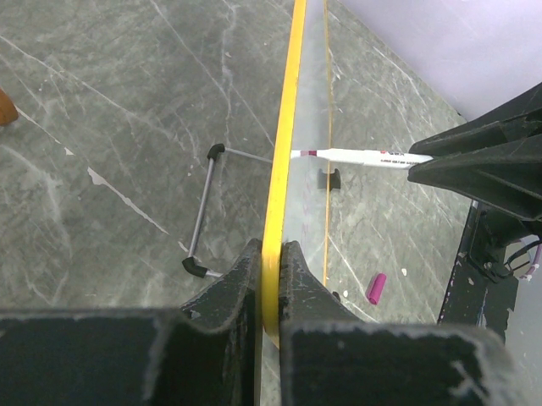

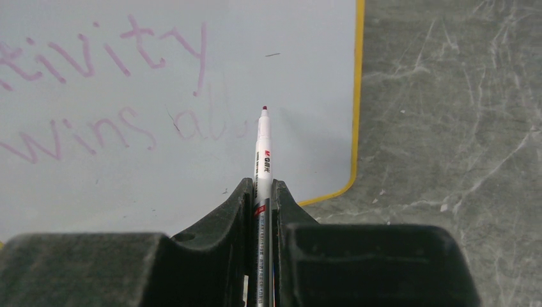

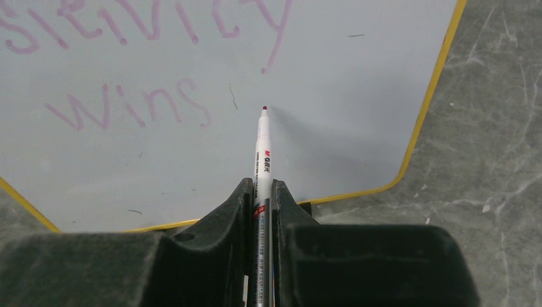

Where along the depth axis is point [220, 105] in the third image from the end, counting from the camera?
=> Estimated at 18.4 inches.
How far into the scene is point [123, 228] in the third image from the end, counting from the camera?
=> It's 13.9 inches away.
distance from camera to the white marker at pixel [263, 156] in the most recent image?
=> Estimated at 6.1 inches.
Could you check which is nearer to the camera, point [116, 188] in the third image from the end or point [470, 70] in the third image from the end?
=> Pretty sure it's point [116, 188] in the third image from the end.
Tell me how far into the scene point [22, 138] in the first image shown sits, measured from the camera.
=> Roughly 13.8 inches.
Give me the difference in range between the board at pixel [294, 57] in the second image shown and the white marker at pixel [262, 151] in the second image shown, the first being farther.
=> Just about 2.0 inches.
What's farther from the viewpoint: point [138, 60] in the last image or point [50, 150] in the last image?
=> Point [50, 150] in the last image is deeper.
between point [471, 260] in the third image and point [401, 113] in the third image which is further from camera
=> The more distant is point [471, 260] in the third image.
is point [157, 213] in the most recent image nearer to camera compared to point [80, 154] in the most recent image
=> no
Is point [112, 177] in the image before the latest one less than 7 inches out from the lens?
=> no
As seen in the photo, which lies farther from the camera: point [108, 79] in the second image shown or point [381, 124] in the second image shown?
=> That's point [381, 124] in the second image shown.
